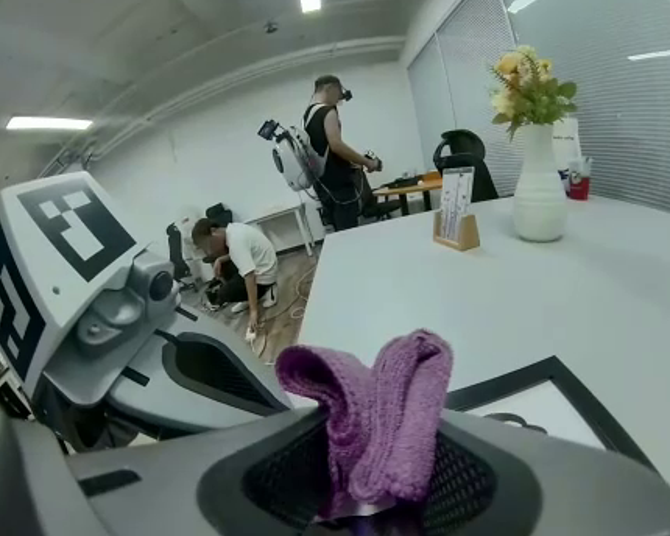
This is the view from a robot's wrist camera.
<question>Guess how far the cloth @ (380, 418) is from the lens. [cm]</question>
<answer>7</answer>
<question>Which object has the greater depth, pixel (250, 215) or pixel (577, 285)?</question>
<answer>pixel (250, 215)</answer>
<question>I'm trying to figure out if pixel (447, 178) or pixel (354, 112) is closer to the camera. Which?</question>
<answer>pixel (447, 178)</answer>
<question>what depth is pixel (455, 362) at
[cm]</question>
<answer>17</answer>
